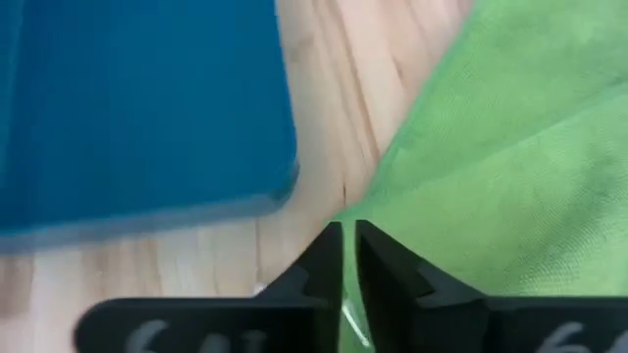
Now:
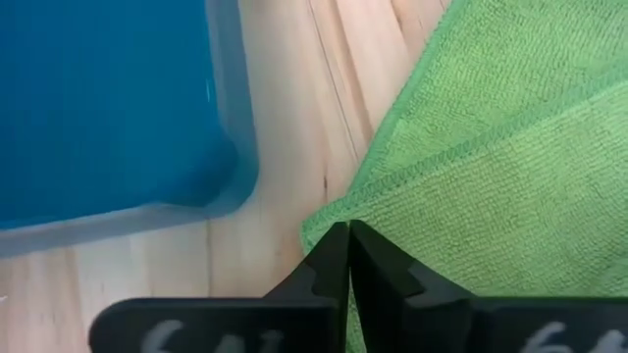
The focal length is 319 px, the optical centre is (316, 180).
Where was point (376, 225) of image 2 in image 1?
[382, 224]
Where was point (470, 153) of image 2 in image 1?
[452, 173]
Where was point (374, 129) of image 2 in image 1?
[381, 154]
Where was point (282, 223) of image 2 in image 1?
[312, 221]
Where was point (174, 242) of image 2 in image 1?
[230, 235]
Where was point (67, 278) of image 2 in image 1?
[147, 261]
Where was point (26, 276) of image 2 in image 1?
[117, 258]
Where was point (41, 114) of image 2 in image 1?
[125, 135]
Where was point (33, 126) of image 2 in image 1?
[119, 144]
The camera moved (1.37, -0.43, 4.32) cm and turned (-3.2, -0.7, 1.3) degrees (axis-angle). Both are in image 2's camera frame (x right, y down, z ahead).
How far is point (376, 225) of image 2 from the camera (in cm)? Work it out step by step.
Same point in image 1: (382, 224)
Lens distortion: small
With the camera's turn undone = (382, 224) rotated by (3.2, 0.7, -1.3) degrees = (386, 205)
Shift in y = 205 − 225 = -20 px
Pixels from centre = 205 − 180 = 25 px
Depth = (focal length × move down − pixels from centre × move ahead) ÷ shift = (319 × (-0.43) − 25 × 4.32) ÷ (-20) = (-137.17 − 108) ÷ (-20) = -245.17 ÷ (-20) = 12.3 cm
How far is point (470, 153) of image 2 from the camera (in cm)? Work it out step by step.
Same point in image 1: (452, 173)
Lens distortion: small
With the camera's turn undone = (452, 173) rotated by (3.2, 0.7, -1.3) degrees = (457, 152)
Shift in x = 457 − 470 = -13 px
Pixels from centre = 457 − 316 = 141 px
Depth = (focal length × move right − pixels from centre × move ahead) ÷ shift = (319 × 1.37 − 141 × 4.32) ÷ (-13) = (437.03 − 609.12) ÷ (-13) = -172.09 ÷ (-13) = 13.2 cm
